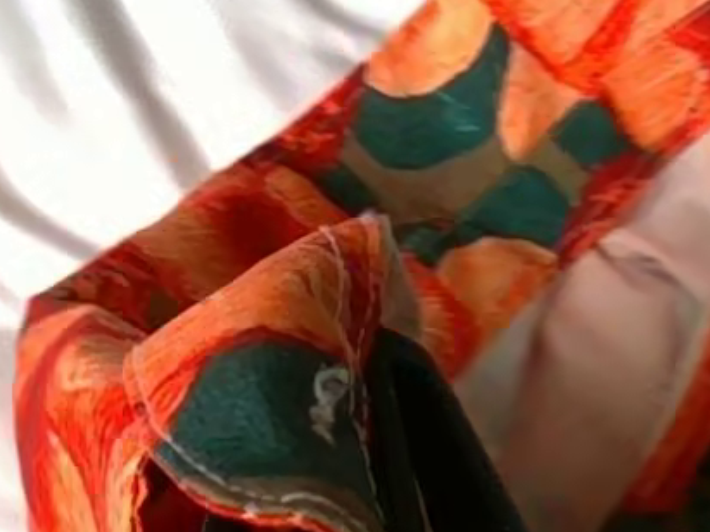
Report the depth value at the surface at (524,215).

about 34.1 centimetres

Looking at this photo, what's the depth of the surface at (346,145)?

about 34.7 centimetres

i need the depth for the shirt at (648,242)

about 34.1 centimetres

